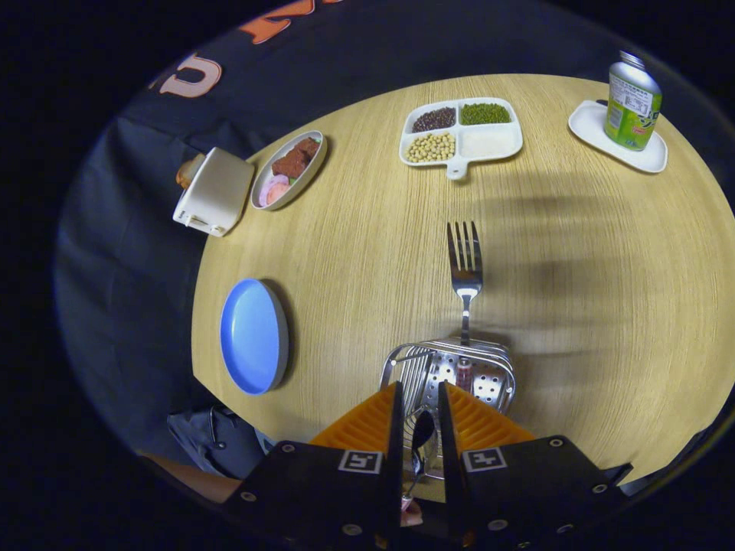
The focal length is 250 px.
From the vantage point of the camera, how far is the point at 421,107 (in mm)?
297

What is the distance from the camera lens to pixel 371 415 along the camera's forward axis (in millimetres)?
101

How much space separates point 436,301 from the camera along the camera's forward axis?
0.738 feet

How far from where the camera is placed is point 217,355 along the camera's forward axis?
1.574 feet

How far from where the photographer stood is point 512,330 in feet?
0.58

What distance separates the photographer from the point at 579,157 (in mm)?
164

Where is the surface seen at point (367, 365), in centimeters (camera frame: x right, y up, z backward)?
(-0.4, -10.8, -25.1)

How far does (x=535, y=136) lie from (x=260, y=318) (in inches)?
18.66

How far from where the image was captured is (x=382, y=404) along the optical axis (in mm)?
111

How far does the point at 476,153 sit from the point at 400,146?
104 millimetres

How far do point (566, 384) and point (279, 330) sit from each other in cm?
32.0

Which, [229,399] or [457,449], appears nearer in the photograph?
[457,449]

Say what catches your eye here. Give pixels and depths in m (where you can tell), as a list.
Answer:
- white box [213,191]
- wire cutlery holder [450,366]
- spoon [422,435]
- fork [465,267]
- round wooden table [612,307]: 0.128 m
- green bottle [632,102]

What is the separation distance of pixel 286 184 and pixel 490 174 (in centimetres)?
35.6

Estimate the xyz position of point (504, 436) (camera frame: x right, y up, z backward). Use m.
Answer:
(0.050, -0.074, -0.068)

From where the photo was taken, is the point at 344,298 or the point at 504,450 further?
the point at 344,298

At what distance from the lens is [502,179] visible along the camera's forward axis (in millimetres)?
213

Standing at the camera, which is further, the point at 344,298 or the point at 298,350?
the point at 298,350
